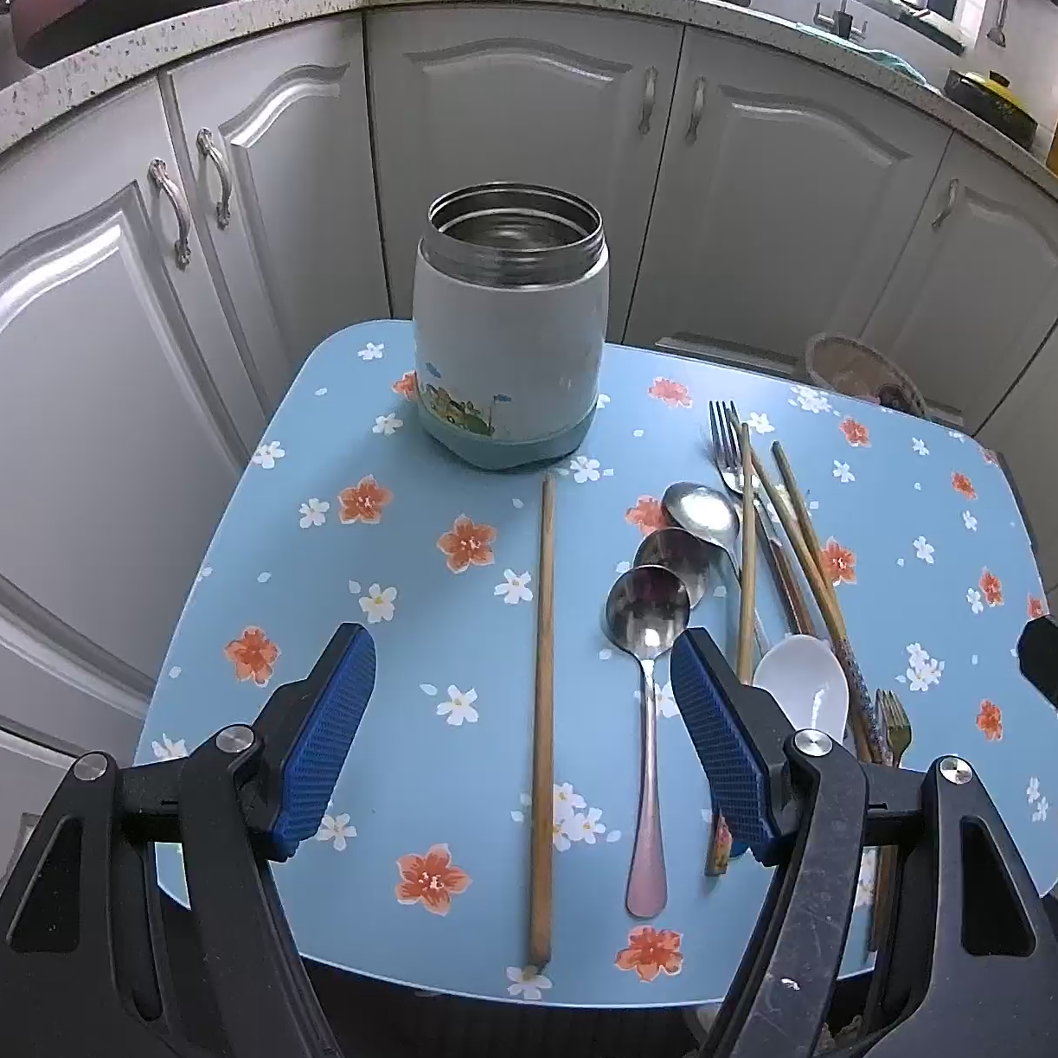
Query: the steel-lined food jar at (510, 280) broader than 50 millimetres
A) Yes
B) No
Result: A
